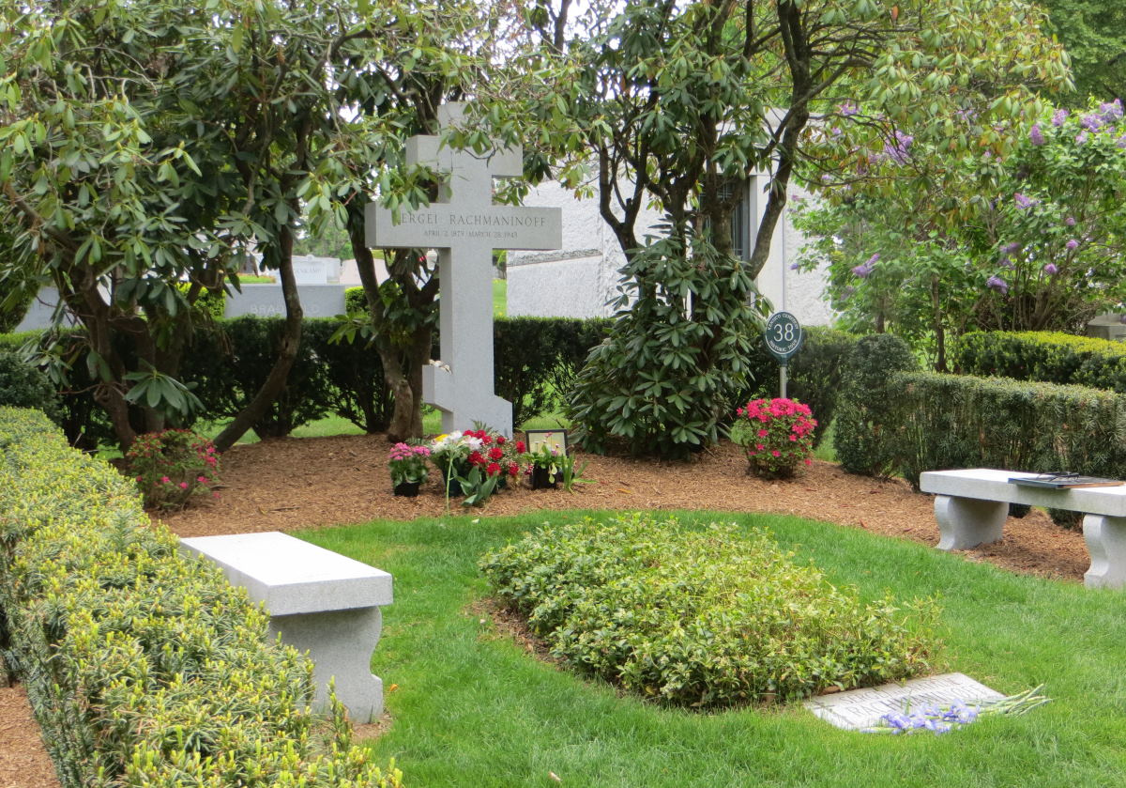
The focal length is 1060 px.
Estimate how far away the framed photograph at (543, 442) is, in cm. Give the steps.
Edges: (525, 443), (566, 442)
Real span ~ 34.7 cm
Span in the image = sqrt((566 - 525)**2 + (443 - 442)**2) = 41 px
Distance from the camera = focal length * real span / span in the image = 1060 * 34.7 / 41 = 897.1 cm
